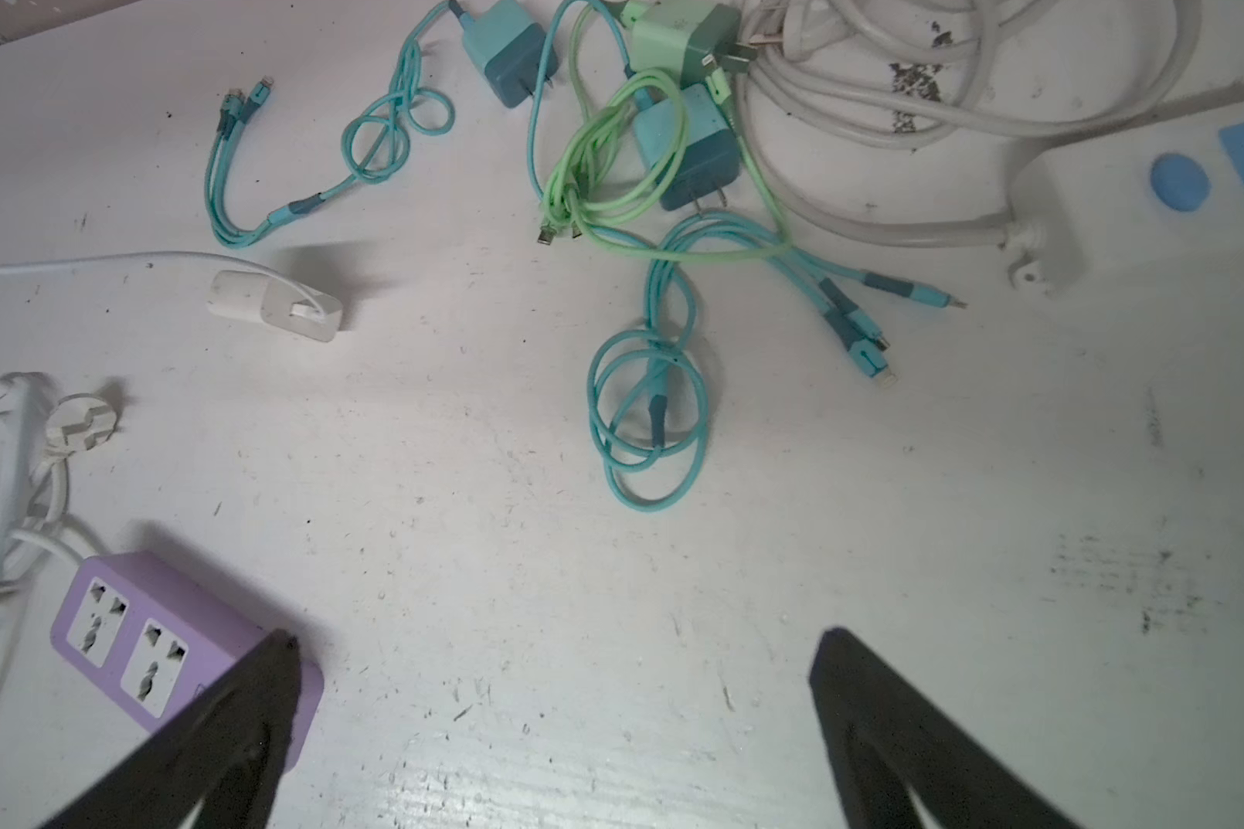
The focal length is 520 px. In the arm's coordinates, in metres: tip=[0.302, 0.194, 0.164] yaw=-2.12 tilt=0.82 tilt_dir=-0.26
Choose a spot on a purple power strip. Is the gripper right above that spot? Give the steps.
Purple power strip: pixel (147, 633)
Going straight down, the gripper lands at: (654, 581)
Gap right in the image ≈ -0.259 m
Gap up in the image ≈ -0.026 m
Image right, in the arm's axes = (cos(yaw), sin(yaw)) = (cos(-2.12), sin(-2.12)) = (-0.522, -0.853)
Image up, in the arm's axes = (-sin(yaw), cos(yaw)) = (0.853, -0.522)
Move = gap right · image right + gap up · image up = -0.259 · (-0.522, -0.853) + (-0.026) · (0.853, -0.522) = (0.113, 0.234) m
Goal = tip + move = (0.302, 0.194) + (0.113, 0.234) = (0.415, 0.428) m
Length of the move = √(0.113² + 0.234²) = 0.260 m
Lined up (within 0.02 m)? 0.260 ≥ 0.02, so no
